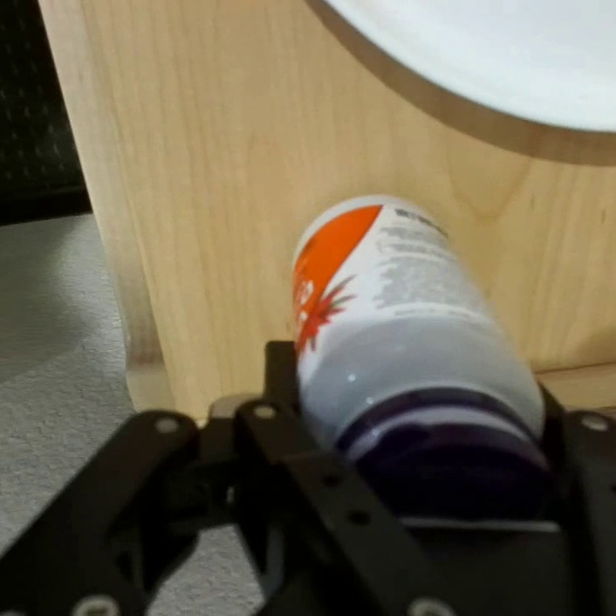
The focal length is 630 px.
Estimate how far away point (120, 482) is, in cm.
9.9
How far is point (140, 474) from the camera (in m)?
0.101
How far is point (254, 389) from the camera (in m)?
0.226
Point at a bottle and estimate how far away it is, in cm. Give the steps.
Pixel: (395, 290)
Edge pixels: (297, 373), (516, 351)
Size in pixels = √((516 - 297)² + (373 - 351)²) = 220 px
Real size ≈ 4.7 cm
Distance from the camera = focal length · real size / size in pixels = 630 · 4.7 / 220 = 13.5 cm
